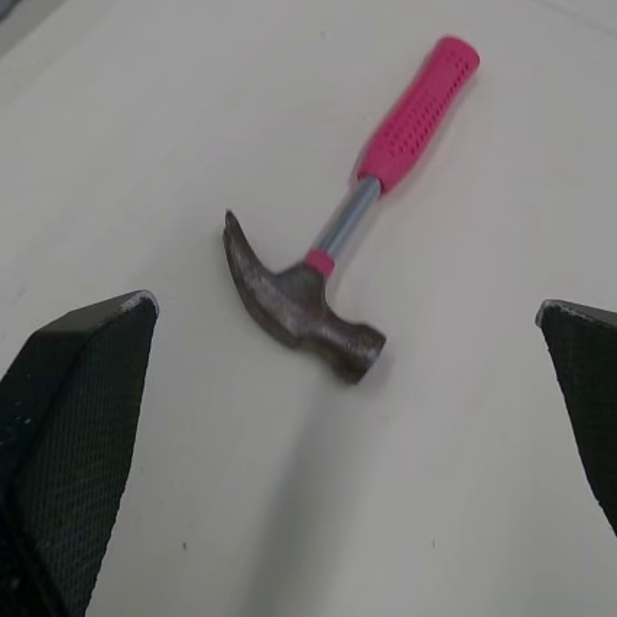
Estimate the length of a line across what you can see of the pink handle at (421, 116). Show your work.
Real size ~ 1.9 cm
Endpoints: (399, 101), (436, 126)
Size in the image = sqrt((436 - 399)**2 + (126 - 101)**2) = 45 px
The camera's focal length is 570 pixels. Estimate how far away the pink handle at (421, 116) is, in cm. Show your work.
Depth = focal length * real size / size in the image = 570 * 1.9 / 45 = 24.1 cm
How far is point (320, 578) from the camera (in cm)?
15.9
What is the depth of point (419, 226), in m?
0.222
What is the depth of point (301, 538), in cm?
16.3
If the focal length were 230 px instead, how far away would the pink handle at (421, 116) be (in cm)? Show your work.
Depth = focal length * real size / size in the image = 230 * 1.9 / 45 = 9.7 cm
